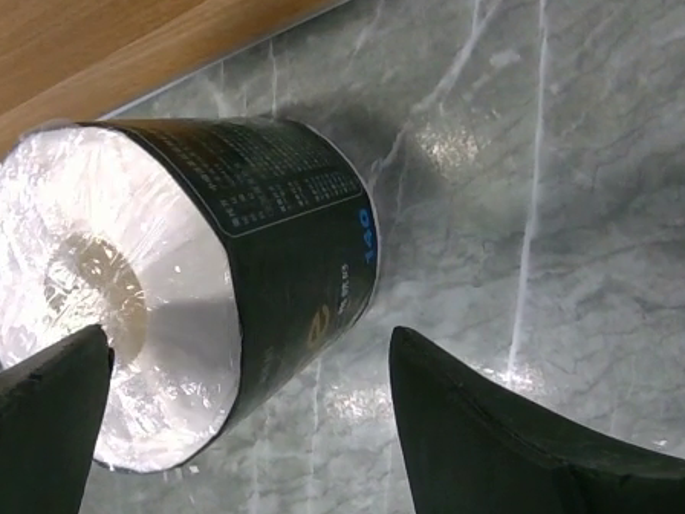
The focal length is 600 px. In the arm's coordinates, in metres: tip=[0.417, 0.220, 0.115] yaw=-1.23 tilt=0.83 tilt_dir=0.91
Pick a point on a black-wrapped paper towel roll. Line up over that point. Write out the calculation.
Black-wrapped paper towel roll: pixel (217, 242)
Going straight down, the gripper lands at: (250, 342)
Error right in the image ≈ -0.005 m
Error up in the image ≈ 0.026 m
Image right, in the arm's axes = (cos(yaw), sin(yaw)) = (cos(-1.23), sin(-1.23)) = (0.334, -0.942)
Image up, in the arm's axes = (-sin(yaw), cos(yaw)) = (0.942, 0.334)
Move = error right * image right + error up * image up = -0.005 * (0.334, -0.942) + 0.026 * (0.942, 0.334) = (0.023, 0.013) m
Goal = tip + move = (0.417, 0.220) + (0.023, 0.013) = (0.440, 0.233) m
Length of the move = sqrt(0.023^2 + 0.013^2) = 0.026 m
Lined up already (within 0.02 m)? 0.026 >= 0.02, so no
